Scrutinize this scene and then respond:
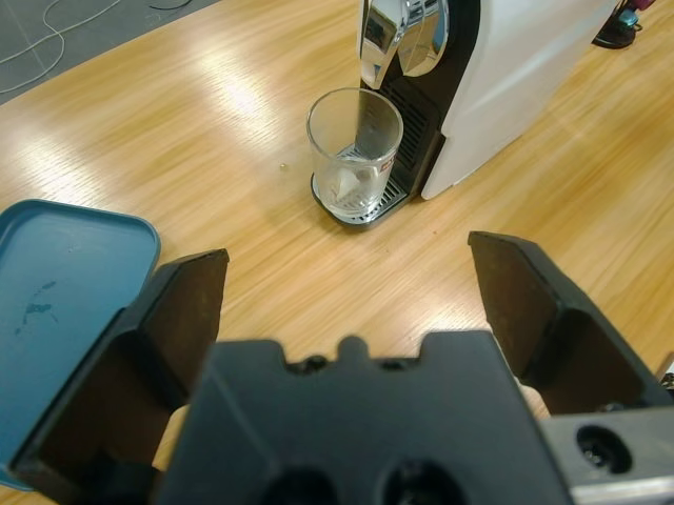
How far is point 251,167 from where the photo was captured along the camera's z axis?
344mm

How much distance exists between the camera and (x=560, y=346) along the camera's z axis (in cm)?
7.7

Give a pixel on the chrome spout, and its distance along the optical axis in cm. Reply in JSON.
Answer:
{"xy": [405, 32], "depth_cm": 17.3}

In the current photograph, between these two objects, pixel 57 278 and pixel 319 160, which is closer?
pixel 319 160

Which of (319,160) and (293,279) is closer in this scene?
(319,160)

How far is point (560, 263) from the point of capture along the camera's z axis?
324 millimetres

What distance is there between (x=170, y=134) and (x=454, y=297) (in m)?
0.36

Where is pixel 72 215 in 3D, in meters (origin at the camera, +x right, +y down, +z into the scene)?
(-0.274, -0.058, 0.312)

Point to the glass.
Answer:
(355, 153)

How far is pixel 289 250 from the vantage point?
1.032 feet

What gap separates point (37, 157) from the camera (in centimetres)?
33.3

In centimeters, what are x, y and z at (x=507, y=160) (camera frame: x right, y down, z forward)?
(19.1, -13.2, 36.5)

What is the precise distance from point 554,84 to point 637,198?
0.18 meters

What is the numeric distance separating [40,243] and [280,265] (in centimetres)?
23.7

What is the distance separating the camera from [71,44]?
1402 mm

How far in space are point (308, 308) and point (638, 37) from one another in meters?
0.66

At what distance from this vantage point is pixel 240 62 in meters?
0.39

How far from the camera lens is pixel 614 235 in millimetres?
338

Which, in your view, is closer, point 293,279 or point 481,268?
point 481,268
